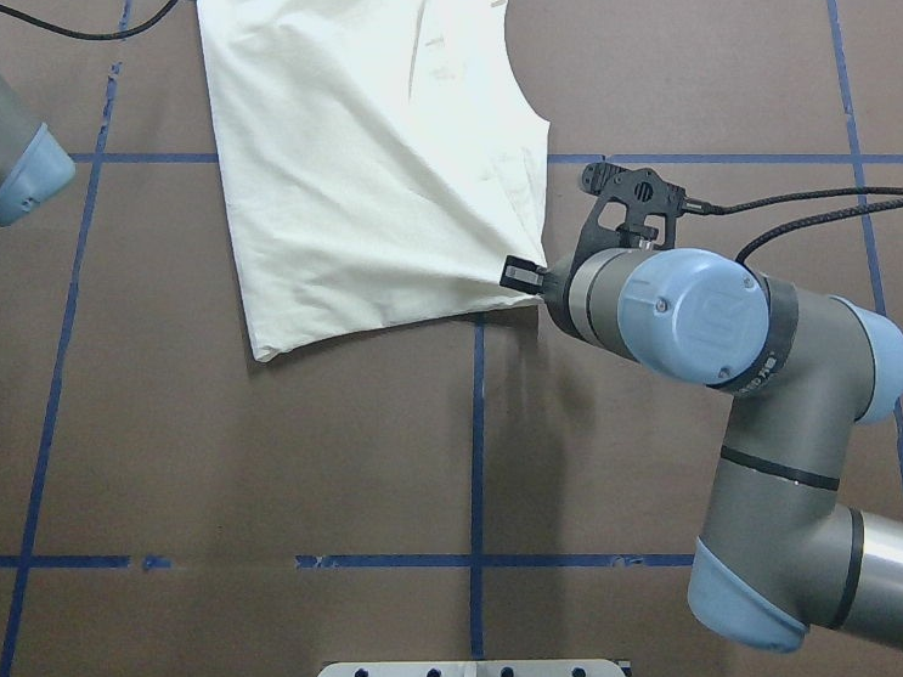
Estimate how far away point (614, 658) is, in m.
0.72
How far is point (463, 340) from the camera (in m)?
0.83
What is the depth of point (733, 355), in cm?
48.6
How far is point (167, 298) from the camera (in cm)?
83.9
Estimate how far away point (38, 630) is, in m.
0.73
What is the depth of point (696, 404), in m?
0.81
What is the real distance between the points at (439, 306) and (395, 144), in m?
0.18
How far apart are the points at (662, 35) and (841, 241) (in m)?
0.30
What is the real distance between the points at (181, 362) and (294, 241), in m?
0.16
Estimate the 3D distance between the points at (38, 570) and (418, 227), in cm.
45.6
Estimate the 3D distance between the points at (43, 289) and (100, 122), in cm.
19.0
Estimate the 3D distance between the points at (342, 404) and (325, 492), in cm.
8.3
